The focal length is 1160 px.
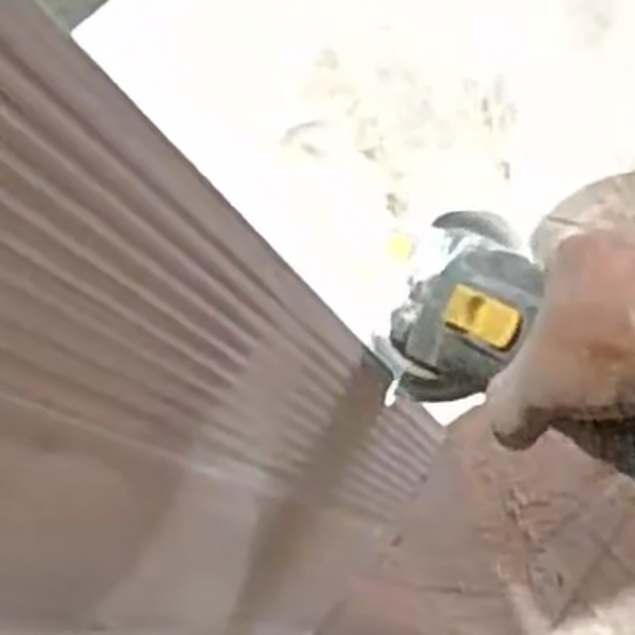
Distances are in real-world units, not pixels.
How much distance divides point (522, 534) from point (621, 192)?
0.242 meters

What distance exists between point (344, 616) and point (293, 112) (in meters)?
0.335

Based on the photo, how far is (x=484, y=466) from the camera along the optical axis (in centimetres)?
77.2

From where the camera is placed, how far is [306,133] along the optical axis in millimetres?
768

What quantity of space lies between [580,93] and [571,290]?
0.358 metres

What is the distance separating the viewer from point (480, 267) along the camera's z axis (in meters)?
0.509

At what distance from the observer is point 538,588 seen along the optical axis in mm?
783

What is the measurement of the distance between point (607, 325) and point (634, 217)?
369mm

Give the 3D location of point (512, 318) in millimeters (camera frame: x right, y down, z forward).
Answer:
(83, 0, 493)

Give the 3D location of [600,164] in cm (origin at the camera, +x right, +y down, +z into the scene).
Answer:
(19.4, -10.5, 78.5)

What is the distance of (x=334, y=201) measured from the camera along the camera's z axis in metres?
0.777

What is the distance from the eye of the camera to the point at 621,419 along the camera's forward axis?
1.464 ft

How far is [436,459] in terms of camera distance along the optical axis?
0.770 meters

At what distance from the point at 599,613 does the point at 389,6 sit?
1.433ft

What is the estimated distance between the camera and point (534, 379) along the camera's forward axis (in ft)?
1.511

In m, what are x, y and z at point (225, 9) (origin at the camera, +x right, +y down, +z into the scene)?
(-0.059, -0.199, 0.747)

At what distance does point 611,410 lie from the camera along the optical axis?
0.444 meters
